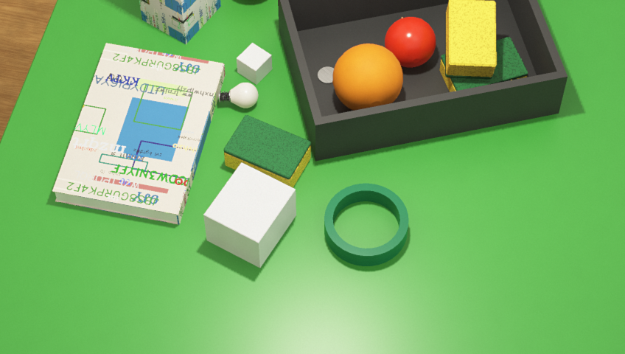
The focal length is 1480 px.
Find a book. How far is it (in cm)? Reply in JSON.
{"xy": [140, 133], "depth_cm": 173.5}
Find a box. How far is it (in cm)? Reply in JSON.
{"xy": [250, 214], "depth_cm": 163.5}
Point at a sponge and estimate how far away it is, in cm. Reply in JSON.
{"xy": [267, 150], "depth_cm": 170.8}
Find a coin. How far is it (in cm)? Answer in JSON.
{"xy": [326, 74], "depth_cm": 180.3}
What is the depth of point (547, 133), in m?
1.762
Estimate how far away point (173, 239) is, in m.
1.686
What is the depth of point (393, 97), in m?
1.738
